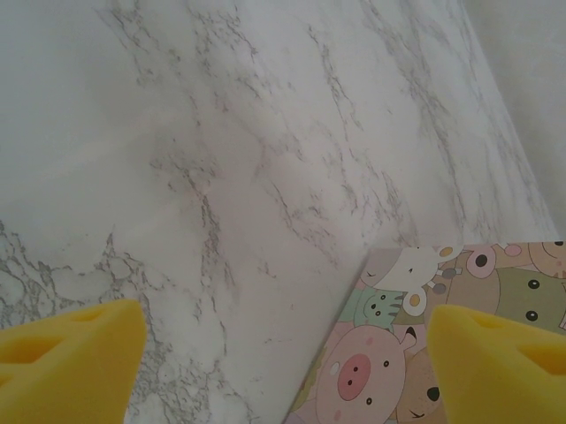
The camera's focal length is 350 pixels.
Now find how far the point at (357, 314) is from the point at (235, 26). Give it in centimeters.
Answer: 22.2
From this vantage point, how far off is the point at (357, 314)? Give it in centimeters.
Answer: 24.5
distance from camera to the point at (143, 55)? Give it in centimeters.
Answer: 20.0
